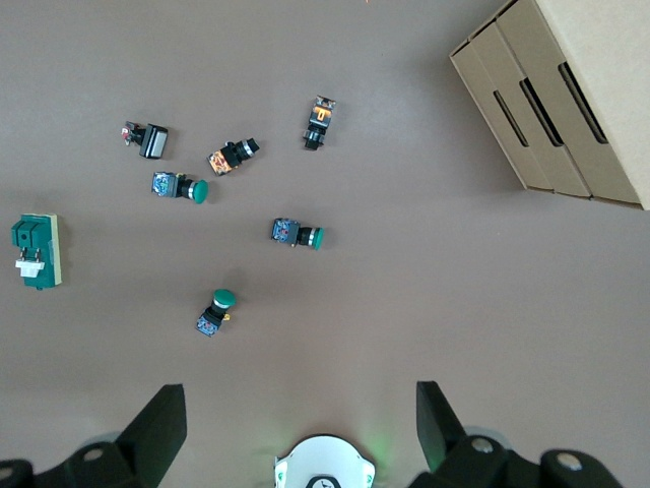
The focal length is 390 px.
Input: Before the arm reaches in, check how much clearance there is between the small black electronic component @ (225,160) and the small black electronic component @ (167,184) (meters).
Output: 0.022 m.
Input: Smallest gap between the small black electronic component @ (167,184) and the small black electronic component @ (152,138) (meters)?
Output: 0.022 m.
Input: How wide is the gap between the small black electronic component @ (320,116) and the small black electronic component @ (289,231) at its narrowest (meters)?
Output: 0.111 m.
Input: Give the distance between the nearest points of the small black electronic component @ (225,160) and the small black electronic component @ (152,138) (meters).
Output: 0.071 m.
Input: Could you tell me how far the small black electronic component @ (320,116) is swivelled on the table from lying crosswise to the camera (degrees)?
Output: 72 deg.
